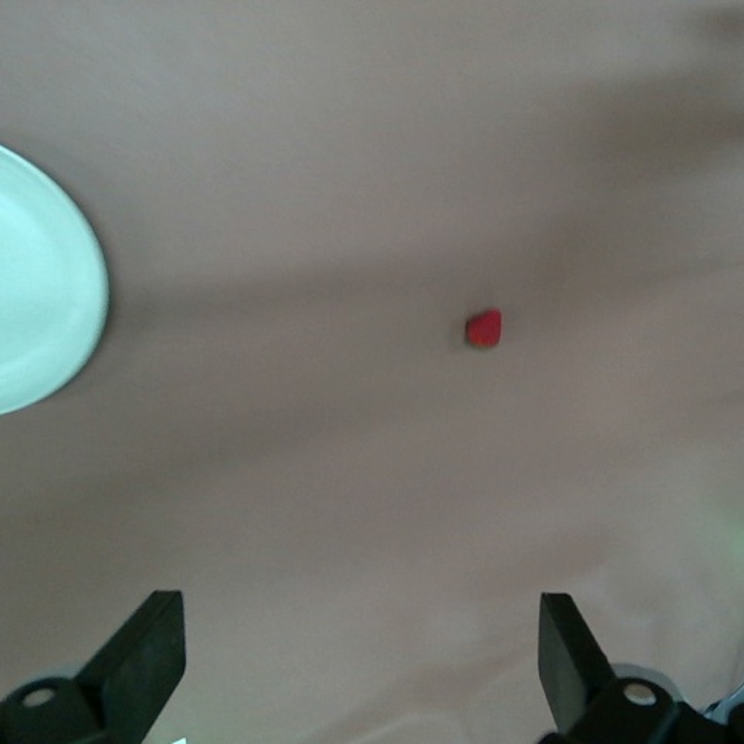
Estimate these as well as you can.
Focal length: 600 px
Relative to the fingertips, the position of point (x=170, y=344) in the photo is higher.
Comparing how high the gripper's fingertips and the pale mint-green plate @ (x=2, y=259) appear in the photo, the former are lower.
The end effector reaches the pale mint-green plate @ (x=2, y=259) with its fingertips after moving 272 millimetres left, 123 millimetres up and 268 millimetres forward.
